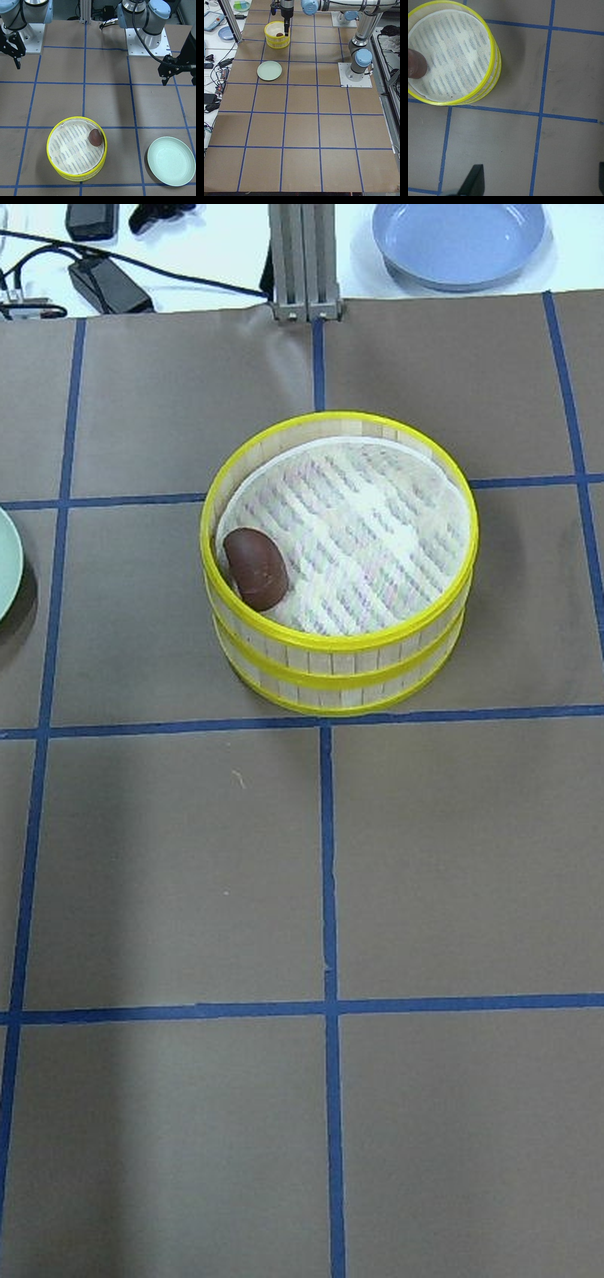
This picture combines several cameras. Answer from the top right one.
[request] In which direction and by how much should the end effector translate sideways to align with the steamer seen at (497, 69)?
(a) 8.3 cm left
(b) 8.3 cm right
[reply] a
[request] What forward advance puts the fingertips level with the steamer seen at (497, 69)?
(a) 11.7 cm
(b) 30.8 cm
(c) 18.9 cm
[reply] b
